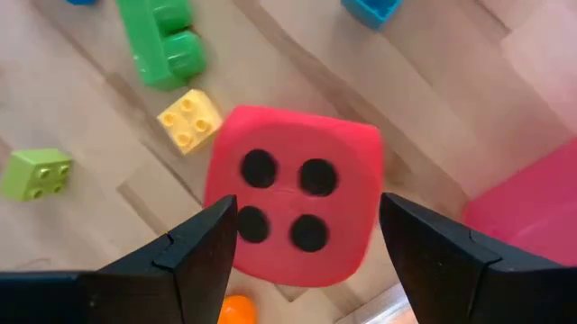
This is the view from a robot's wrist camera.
Question: In the camera's view, which way, left or right, should the green brick near (167, 45) be pushed to move it away from the gripper?
1) right
2) left
Answer: 2

Question: With respect to the green brick near (167, 45), does a leftward slide of the gripper in the camera image move it toward it or away from it?
1) toward it
2) away from it
Answer: 1

